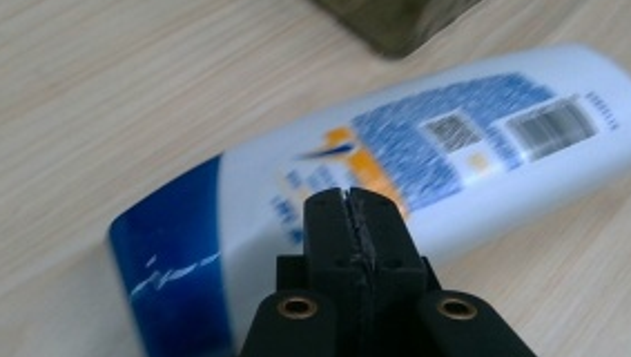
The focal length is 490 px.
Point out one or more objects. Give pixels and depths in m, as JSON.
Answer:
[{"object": "bottle", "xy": [453, 163], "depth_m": 0.133}]

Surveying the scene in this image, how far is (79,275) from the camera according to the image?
143mm

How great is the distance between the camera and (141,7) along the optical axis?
0.203 m

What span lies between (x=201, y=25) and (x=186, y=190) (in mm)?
101

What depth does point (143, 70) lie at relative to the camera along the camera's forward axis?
186 mm

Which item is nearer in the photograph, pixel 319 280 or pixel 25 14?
pixel 319 280

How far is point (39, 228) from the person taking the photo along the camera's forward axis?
15.0 centimetres

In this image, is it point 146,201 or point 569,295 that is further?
point 569,295

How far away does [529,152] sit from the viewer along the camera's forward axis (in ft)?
0.452

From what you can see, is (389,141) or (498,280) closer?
(389,141)

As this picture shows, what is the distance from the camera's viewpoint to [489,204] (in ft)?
0.436

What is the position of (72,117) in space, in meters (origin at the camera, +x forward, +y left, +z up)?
(0.172, 0.087, 0.022)

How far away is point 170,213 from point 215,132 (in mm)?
58

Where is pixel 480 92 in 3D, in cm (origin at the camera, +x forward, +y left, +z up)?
(14.7, -4.9, 2.6)

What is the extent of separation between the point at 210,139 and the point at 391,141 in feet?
0.228

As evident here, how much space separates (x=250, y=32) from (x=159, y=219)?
108 millimetres

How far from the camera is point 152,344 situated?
0.108 metres

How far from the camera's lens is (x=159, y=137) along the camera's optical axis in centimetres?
17.1
